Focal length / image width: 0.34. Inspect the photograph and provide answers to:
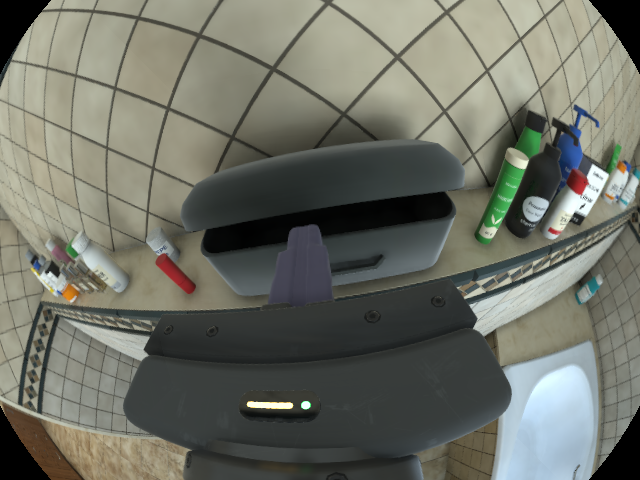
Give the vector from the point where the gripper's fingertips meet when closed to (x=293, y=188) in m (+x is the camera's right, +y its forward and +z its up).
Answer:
(-0.010, 0.001, 0.036)

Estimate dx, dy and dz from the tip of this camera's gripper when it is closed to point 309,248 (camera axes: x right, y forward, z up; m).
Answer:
(0.004, -0.033, -0.006)

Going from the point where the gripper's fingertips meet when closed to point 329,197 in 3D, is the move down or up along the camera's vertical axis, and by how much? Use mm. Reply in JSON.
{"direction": "up", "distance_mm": 30}

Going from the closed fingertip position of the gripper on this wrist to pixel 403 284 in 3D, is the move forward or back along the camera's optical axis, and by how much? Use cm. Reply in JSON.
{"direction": "forward", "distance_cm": 8.3}

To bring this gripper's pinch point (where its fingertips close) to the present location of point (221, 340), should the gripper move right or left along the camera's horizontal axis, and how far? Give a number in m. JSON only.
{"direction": "left", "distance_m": 0.021}

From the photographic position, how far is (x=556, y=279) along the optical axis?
391mm

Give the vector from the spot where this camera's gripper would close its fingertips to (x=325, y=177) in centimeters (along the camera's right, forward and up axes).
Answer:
(1.3, 0.0, 4.4)

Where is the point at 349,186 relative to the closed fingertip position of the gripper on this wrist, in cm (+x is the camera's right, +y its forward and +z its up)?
(3.1, 0.0, 3.7)

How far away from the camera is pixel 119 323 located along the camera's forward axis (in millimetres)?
315

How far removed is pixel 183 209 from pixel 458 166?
0.241 m

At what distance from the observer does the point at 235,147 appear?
254 millimetres

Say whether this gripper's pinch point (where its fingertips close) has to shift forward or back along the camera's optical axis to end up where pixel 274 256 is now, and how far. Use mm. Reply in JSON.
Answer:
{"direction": "forward", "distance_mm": 44}

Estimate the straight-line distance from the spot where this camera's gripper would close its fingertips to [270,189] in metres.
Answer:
0.045

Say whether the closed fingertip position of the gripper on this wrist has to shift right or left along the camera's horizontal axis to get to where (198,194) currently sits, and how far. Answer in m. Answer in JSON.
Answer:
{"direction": "left", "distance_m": 0.095}

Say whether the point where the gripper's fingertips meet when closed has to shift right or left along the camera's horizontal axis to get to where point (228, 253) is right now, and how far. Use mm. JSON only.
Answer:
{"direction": "left", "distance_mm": 76}

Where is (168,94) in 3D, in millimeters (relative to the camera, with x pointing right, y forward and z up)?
(-188, 180, 181)

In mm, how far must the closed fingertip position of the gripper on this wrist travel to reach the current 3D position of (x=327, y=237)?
37

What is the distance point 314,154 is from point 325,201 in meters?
0.048

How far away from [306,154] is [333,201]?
60mm

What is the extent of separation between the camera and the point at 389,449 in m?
0.027
